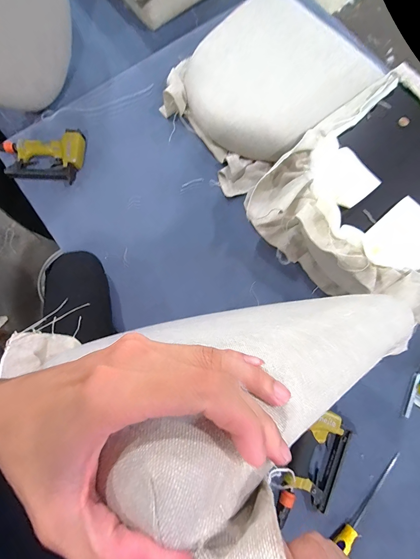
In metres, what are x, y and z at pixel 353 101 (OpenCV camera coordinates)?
(0.327, -0.401, 0.664)

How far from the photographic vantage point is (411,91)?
67.5 centimetres

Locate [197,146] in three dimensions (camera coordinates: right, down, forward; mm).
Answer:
(-36, -359, 784)

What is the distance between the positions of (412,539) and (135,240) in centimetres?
89.4

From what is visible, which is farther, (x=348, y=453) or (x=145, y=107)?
(x=145, y=107)

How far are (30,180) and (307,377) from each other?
0.848m

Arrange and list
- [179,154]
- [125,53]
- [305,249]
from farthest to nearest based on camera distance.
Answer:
[125,53] > [179,154] > [305,249]

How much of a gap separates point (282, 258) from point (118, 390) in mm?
631

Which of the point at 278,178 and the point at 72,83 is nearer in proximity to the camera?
the point at 278,178

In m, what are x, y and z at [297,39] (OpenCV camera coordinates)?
(0.233, -0.641, 0.792)

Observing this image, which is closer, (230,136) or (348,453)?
(348,453)

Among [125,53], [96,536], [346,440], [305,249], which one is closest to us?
[96,536]

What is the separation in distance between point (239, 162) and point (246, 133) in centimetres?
6.9

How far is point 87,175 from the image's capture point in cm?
76.2

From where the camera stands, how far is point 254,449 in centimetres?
11.5

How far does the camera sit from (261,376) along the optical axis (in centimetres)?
15.2

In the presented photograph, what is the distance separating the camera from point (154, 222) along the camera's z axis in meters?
0.733

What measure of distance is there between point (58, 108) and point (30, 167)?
0.204 metres

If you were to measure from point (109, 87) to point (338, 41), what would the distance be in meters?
0.652

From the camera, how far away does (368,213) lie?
0.591 m

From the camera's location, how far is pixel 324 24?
834mm

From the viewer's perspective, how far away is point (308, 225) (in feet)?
1.859

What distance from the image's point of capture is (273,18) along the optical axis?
2.632 ft
